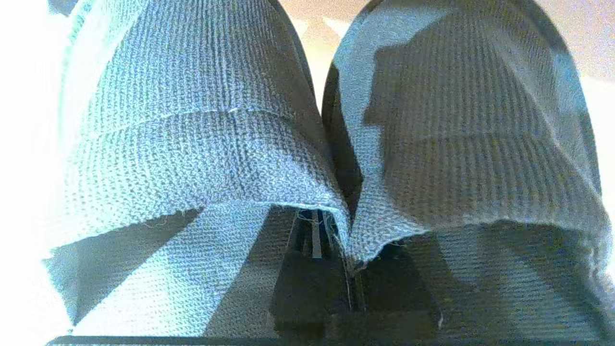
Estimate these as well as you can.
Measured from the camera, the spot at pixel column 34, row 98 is 344 mm away.
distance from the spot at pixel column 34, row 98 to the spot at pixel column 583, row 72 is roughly 510 mm
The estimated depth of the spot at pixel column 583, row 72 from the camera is 204 mm.
